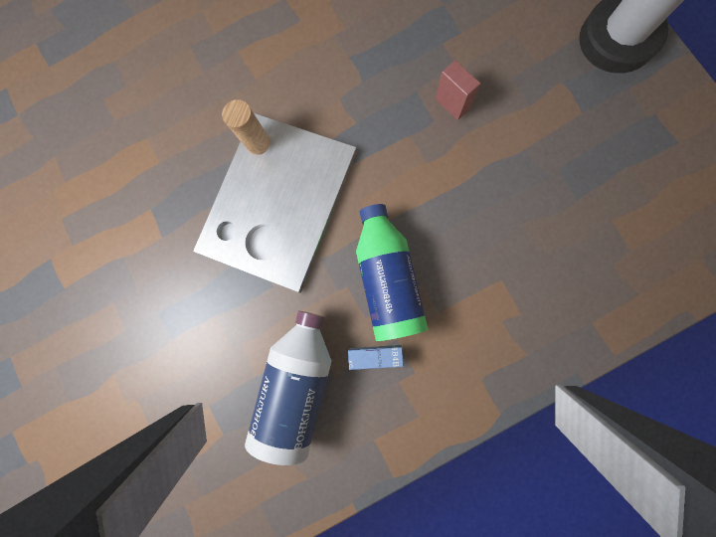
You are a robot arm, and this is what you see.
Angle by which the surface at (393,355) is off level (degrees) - 0 degrees
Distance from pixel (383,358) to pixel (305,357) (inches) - 3.3 inches
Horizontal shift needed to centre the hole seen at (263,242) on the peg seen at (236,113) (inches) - 4.9 inches
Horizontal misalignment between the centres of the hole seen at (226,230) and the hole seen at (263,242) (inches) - 1.9 inches
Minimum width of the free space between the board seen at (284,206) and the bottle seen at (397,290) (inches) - 1.5 inches
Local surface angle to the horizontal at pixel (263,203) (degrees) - 0 degrees
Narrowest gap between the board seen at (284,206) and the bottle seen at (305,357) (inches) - 1.0 inches
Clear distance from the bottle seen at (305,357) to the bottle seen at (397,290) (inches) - 1.9 inches
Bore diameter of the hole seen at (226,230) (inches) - 0.9 inches
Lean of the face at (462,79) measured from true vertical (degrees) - 90 degrees
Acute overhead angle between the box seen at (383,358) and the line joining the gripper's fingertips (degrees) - 1 degree
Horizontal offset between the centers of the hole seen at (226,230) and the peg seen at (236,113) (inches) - 4.5 inches
